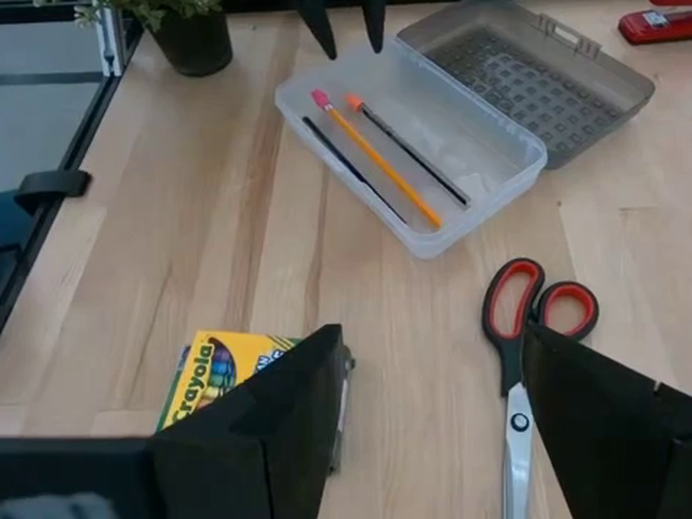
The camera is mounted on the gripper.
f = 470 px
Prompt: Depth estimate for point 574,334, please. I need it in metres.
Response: Close to 0.293 metres.

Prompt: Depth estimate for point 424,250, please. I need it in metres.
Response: Close to 0.342 metres.

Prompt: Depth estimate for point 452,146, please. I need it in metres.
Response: Close to 0.401 metres.

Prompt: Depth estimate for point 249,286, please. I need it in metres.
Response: Close to 0.353 metres.

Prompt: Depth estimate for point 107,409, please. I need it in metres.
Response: Close to 0.316 metres.

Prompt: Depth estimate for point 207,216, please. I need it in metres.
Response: Close to 0.395 metres.

